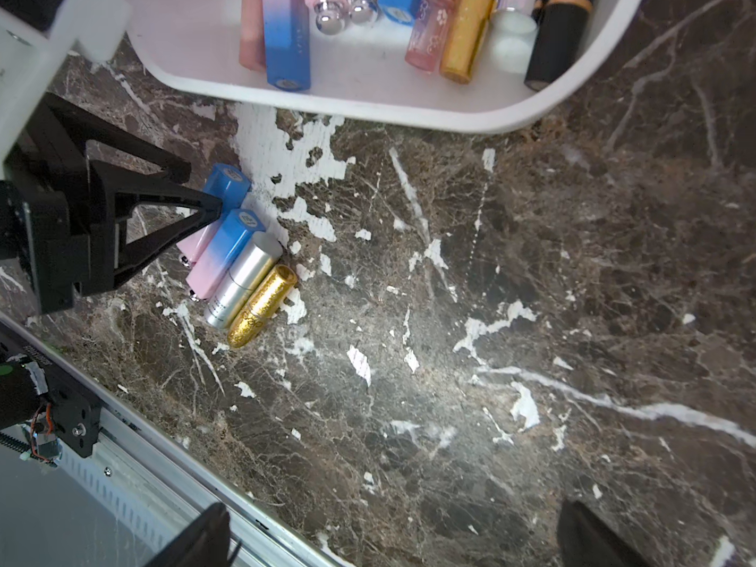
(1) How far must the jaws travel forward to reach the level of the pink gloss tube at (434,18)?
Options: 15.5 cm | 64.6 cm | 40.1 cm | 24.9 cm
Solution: 15.5 cm
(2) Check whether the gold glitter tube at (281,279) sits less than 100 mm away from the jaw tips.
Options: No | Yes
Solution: No
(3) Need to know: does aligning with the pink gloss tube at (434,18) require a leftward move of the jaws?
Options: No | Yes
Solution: No
